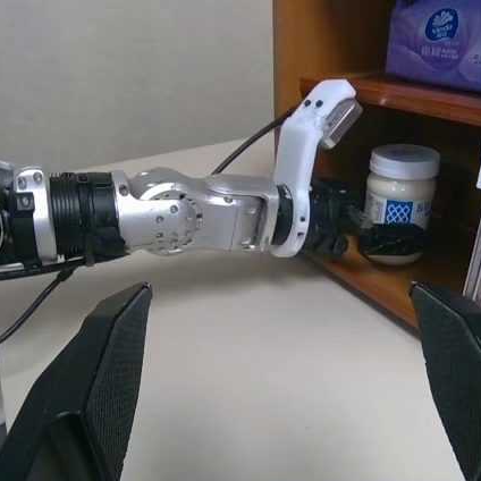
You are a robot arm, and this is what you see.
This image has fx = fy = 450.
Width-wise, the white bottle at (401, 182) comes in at 53 millimetres.
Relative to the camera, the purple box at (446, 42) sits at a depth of 293 millimetres.
